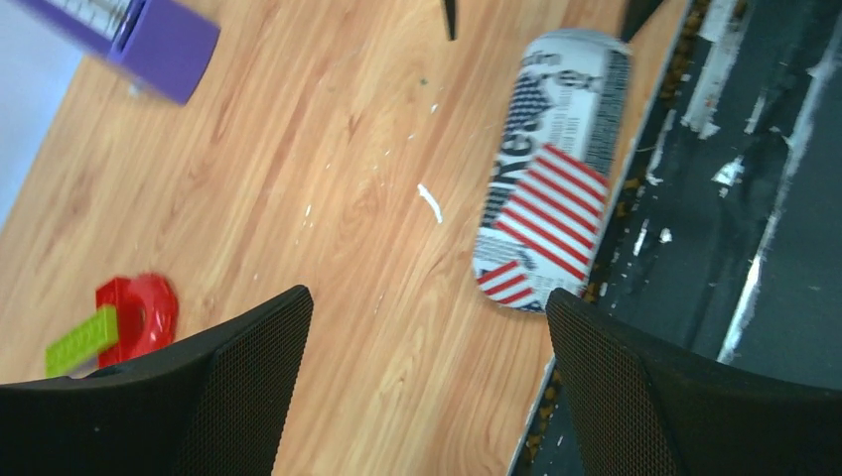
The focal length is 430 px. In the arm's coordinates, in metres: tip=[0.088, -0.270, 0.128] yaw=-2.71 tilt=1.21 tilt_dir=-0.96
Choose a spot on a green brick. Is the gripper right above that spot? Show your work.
Green brick: pixel (91, 337)
Going straight down, the gripper lands at: (514, 328)
Offset right in the image: about -0.366 m
Offset up in the image: about -0.003 m
Image right, in the arm's axes = (cos(yaw), sin(yaw)) = (cos(-2.71), sin(-2.71)) = (-0.908, -0.418)
Image up, in the arm's axes = (-sin(yaw), cos(yaw)) = (0.418, -0.908)
Move = offset right * image right + offset up * image up = -0.366 * (-0.908, -0.418) + (-0.003) * (0.418, -0.908) = (0.331, 0.156) m
New position = tip + move = (0.088, -0.270) + (0.331, 0.156) = (0.419, -0.114) m
Length of the move = sqrt(0.331^2 + 0.156^2) = 0.366 m
Lined up (within 0.02 m)? 0.366 >= 0.02, so no
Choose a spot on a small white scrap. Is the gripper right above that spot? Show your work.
Small white scrap: pixel (428, 197)
Going straight down, the gripper lands at: (514, 328)
Offset right in the image: about -0.054 m
Offset up in the image: about 0.090 m
Image right, in the arm's axes = (cos(yaw), sin(yaw)) = (cos(-2.71), sin(-2.71)) = (-0.908, -0.418)
Image up, in the arm's axes = (-sin(yaw), cos(yaw)) = (0.418, -0.908)
Move = offset right * image right + offset up * image up = -0.054 * (-0.908, -0.418) + 0.090 * (0.418, -0.908) = (0.087, -0.059) m
New position = tip + move = (0.088, -0.270) + (0.087, -0.059) = (0.175, -0.329) m
Length of the move = sqrt(0.087^2 + (-0.059)^2) = 0.105 m
Lined up (within 0.02 m)? 0.105 >= 0.02, so no
